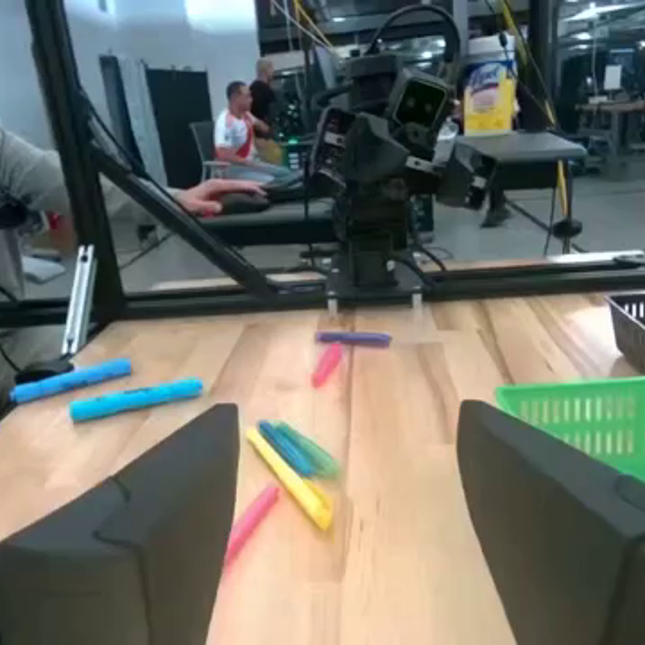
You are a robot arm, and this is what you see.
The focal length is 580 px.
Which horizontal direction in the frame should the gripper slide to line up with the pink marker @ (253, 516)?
left

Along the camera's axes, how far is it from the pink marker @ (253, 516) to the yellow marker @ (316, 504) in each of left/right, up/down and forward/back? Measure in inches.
right: 1.6 in, up: 0.4 in, back: 0.1 in

